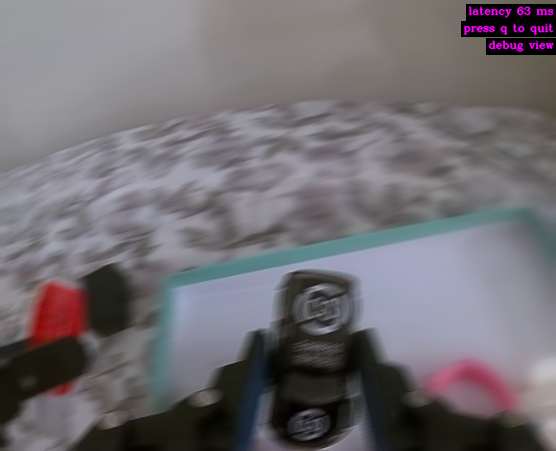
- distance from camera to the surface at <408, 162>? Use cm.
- 28.8 centimeters or so.
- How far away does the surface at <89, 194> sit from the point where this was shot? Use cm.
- Approximately 38.0 centimeters.
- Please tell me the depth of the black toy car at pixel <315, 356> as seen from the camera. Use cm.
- I'd estimate 9.6 centimeters.
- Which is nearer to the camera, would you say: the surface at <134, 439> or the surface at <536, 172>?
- That's the surface at <134, 439>.
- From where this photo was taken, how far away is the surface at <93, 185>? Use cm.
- I'd say 39.2 centimeters.
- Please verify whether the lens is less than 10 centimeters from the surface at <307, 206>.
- nope
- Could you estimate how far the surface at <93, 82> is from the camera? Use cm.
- The depth is 44.9 centimeters.
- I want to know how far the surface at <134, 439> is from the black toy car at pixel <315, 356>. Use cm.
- About 6.2 centimeters.
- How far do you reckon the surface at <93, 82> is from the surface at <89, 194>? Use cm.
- I get 23.2 centimeters.
